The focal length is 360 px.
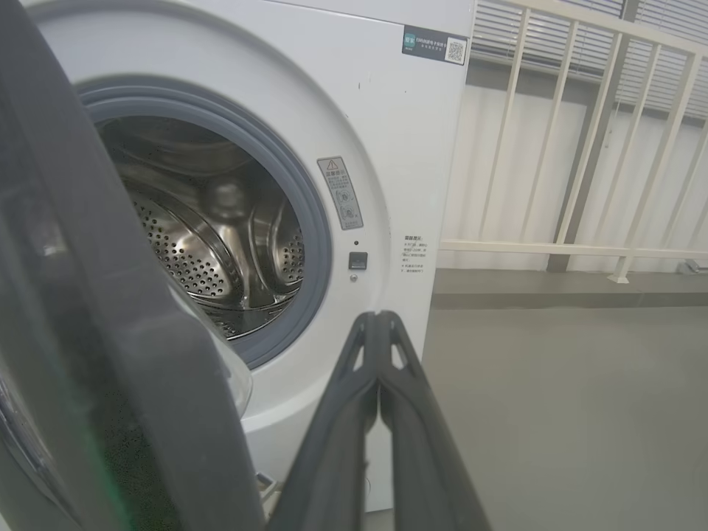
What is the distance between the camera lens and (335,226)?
40.5cm

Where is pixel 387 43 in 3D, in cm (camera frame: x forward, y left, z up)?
(33.8, -3.2, 21.0)

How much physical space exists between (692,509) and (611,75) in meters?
1.27

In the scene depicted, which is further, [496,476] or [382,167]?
[496,476]

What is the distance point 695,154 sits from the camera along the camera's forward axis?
1242mm

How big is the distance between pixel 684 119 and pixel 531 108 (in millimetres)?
629

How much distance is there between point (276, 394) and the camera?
0.47m

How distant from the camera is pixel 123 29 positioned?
0.29 meters

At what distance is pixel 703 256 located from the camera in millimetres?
1455

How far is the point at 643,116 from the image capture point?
1.23 m

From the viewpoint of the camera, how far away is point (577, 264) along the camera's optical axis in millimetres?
1571

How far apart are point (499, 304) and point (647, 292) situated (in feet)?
2.14

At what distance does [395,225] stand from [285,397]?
260 millimetres

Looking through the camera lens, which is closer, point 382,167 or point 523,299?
point 382,167

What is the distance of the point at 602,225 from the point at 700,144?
1.514ft

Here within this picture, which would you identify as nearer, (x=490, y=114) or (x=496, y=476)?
(x=496, y=476)

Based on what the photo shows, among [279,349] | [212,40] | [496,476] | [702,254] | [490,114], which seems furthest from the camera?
[702,254]

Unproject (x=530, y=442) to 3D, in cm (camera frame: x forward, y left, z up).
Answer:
(75.5, -37.7, -38.1)

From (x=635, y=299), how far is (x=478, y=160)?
2.872 ft

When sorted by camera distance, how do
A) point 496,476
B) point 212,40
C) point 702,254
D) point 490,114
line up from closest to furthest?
point 212,40 < point 496,476 < point 490,114 < point 702,254

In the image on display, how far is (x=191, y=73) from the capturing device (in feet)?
1.06

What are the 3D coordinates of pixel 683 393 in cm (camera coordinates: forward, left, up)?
(91.1, -90.2, -35.4)

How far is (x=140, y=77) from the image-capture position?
0.32 metres
